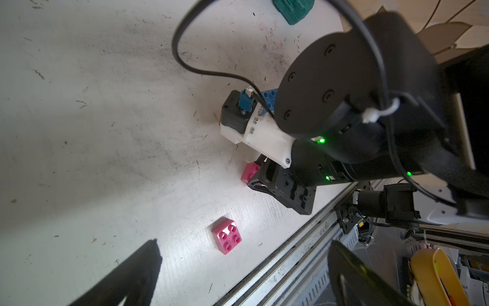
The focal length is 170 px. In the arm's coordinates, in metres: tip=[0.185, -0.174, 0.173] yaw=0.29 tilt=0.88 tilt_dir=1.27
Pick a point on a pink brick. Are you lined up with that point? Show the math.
Pink brick: pixel (226, 235)
Going straight down, the gripper lands at: (175, 217)
Gap right in the picture ≈ 0.066 m
Gap up in the picture ≈ -0.024 m
Picture right, in the arm's axes = (cos(yaw), sin(yaw)) = (cos(0.29), sin(0.29)) = (0.958, 0.286)
Picture up, in the arm's axes = (-sin(yaw), cos(yaw)) = (-0.286, 0.958)
Move = gap right × picture right + gap up × picture up = 0.066 × (0.958, 0.286) + (-0.024) × (-0.286, 0.958) = (0.070, -0.004) m
New position = tip + move = (0.185, -0.174) + (0.070, -0.004) = (0.255, -0.178) m
Length of the move = √(0.070² + (-0.004)²) = 0.070 m
Lined up (within 0.02 m)? 0.070 ≥ 0.02, so no
